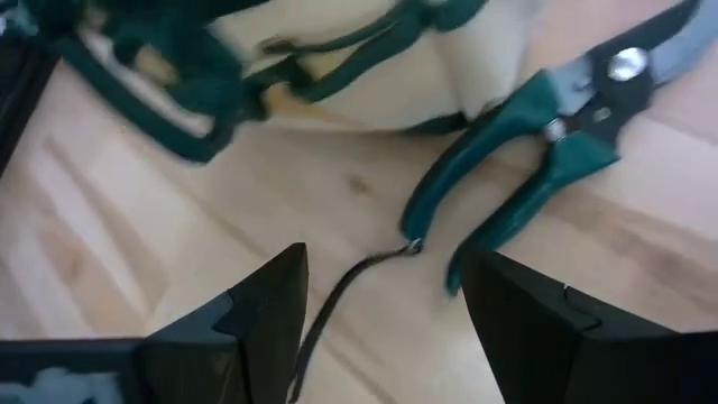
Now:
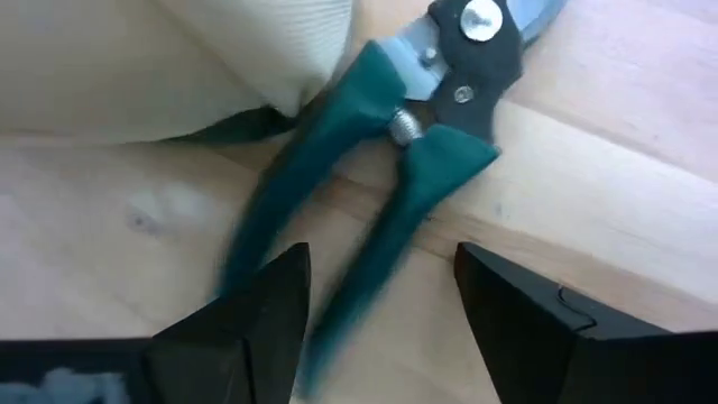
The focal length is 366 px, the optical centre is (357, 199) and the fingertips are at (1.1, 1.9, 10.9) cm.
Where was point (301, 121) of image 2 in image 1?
[475, 123]
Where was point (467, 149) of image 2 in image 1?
[596, 151]
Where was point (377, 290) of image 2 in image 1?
[510, 237]
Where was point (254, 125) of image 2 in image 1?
[443, 124]
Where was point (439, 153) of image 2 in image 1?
[575, 150]
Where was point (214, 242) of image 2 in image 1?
[403, 200]
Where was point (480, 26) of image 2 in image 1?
[623, 70]
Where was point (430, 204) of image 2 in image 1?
[563, 183]
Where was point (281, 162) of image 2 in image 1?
[454, 148]
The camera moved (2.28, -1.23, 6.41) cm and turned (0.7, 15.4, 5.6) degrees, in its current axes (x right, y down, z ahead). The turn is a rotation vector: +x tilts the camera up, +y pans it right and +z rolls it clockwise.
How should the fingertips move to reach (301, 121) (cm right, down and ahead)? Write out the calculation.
Same point in image 1: (475, 123)
Lens distortion: small
With the camera's turn undone = (475, 123) rotated by (-0.7, -15.4, -5.6) degrees = (366, 125)
Shift in x = 366 - 301 = 65 px
Pixels from centre = 366 - 357 = 9 px
Depth = (focal length × move right - pixels from centre × move ahead) / shift = (366 × 2.28 - 9 × 6.41) / 65 = (834.48 - 57.69) / 65 = 776.79 / 65 = 12.0 cm
Right of the camera = (x - centre x) × depth / focal length = (301 - 357) × 12.0 / 366 = -1.8 cm
Down from the camera = (y - centre y) × depth / focal length = (121 - 199) × 12.0 / 366 = -2.6 cm
Offset = (right, down, depth) - fingertips = (-1.8, -2.6, 12.0) - (1.1, 1.9, 10.9) = (-2.9, -4.5, 1.1) cm
Between the fingers? no
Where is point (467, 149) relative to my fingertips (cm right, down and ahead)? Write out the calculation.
Same point in image 1: (596, 151)
Lens distortion: small
With the camera's turn undone = (596, 151) rotated by (-0.7, -15.4, -5.6) degrees = (469, 145)
Shift in y = 145 - 149 = -4 px, too small to triangulate
Depth by eye ≈ 10.4 cm
Right of the camera = (x - centre x) × depth / focal length = (467 - 357) × 10.4 / 366 = 3.1 cm
Down from the camera = (y - centre y) × depth / focal length = (149 - 199) × 10.4 / 366 = -1.4 cm
Offset = (right, down, depth) - fingertips = (3.1, -1.4, 10.4) - (1.1, 1.9, 10.9) = (2.0, -3.3, -0.5) cm
Between the fingers? no
